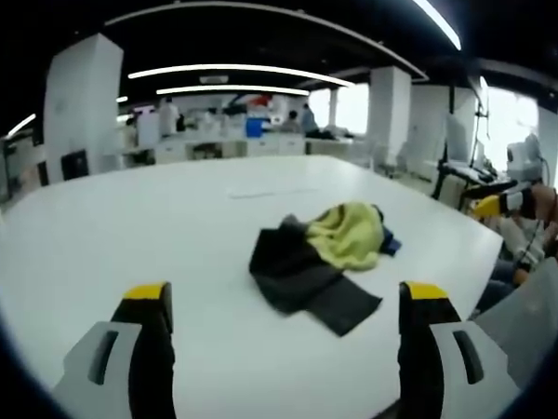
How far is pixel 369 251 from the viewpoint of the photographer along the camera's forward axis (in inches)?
12.46

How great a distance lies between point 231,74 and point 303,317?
19.460 feet

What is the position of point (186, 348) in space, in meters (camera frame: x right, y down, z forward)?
(-0.106, 0.159, 0.165)

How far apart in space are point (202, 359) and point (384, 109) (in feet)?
15.21

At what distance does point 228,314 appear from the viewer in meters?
0.22

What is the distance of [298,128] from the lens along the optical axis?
13.146ft

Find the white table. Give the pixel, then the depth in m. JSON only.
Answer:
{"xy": [118, 234], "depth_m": 0.356}

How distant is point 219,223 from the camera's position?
0.44 meters

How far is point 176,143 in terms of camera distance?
2.03 metres

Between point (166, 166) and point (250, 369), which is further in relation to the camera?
point (166, 166)

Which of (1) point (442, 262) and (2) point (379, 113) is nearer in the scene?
(1) point (442, 262)

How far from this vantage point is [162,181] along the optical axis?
743 millimetres

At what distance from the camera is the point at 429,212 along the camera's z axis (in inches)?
20.19

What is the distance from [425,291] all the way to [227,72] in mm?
5830

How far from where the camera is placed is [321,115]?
5.65 m

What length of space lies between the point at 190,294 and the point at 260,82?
6360 mm

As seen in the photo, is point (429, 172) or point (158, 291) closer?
point (158, 291)

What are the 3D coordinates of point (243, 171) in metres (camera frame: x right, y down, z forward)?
(-0.163, -0.171, 0.878)
